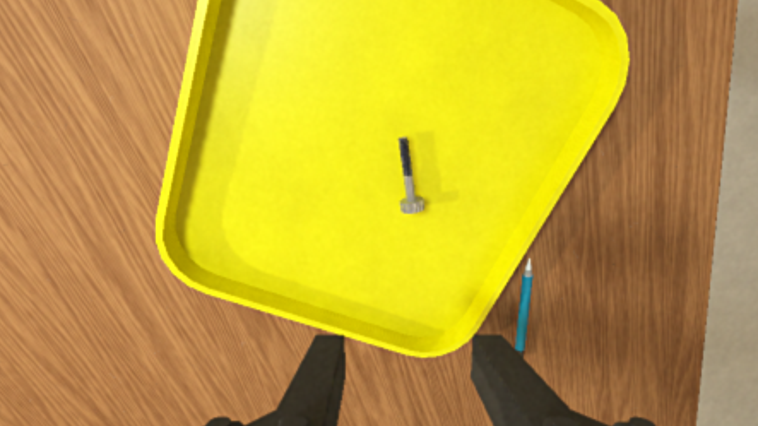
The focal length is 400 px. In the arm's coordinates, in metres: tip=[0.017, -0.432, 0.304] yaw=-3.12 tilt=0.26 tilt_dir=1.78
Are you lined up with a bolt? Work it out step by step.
Bolt: at (411, 195)
Where the gripper would land: (377, 190)
Gap right in the image: about 0.025 m
Gap up in the image: about -0.001 m
Image right, in the arm's axes = (cos(yaw), sin(yaw)) = (cos(-3.12), sin(-3.12)) = (-1.000, -0.022)
Image up, in the arm's axes = (-sin(yaw), cos(yaw)) = (0.022, -1.000)
Move = gap right * image right + gap up * image up = 0.025 * (-1.000, -0.022) + (-0.001) * (0.022, -1.000) = (-0.025, 0.000) m
New position = tip + move = (0.017, -0.432) + (-0.025, 0.000) = (-0.008, -0.432) m
Length of the move = sqrt((-0.025)^2 + 0.000^2) = 0.025 m
Lined up (within 0.02 m)? 0.025 >= 0.02, so no
